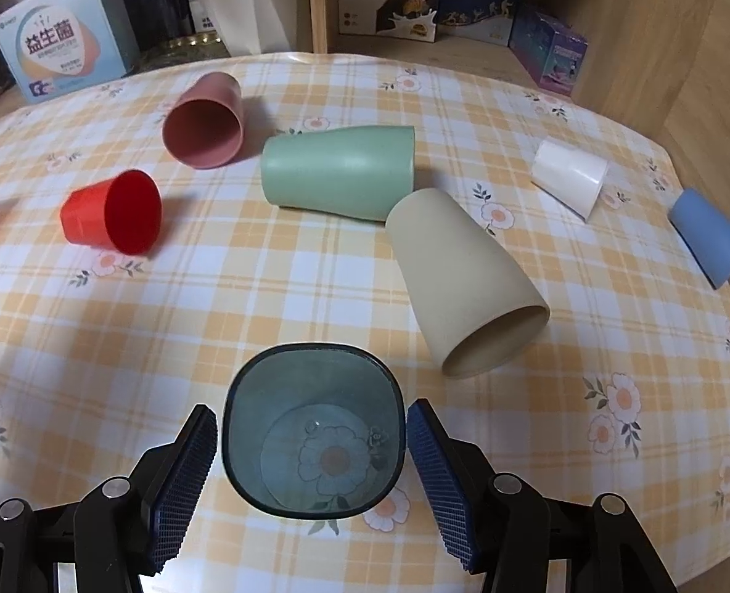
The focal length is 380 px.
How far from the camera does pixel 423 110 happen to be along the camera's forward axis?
1.277 feet

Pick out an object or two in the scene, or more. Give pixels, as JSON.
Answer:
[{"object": "translucent dark teal cup", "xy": [313, 435]}]

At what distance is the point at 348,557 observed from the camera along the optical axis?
168mm

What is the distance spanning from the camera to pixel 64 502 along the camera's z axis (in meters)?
0.156

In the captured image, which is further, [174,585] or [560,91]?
[560,91]

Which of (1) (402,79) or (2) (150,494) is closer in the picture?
(2) (150,494)

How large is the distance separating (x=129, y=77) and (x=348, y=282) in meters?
0.513

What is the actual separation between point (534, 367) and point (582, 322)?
0.211ft

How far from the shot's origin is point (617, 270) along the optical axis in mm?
293

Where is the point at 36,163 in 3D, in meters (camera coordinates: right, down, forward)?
(-0.404, -0.181, 0.326)

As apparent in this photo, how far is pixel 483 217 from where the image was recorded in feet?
0.997

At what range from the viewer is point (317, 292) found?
0.252 metres

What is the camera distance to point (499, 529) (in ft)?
0.210

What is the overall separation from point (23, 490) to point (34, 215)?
11.01 inches

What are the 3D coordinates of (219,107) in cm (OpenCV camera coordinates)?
(-13.9, -19.5, 33.2)

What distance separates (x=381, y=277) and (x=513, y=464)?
15.0 centimetres

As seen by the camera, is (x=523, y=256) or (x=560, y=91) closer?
(x=523, y=256)

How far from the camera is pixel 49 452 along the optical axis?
17.0 cm
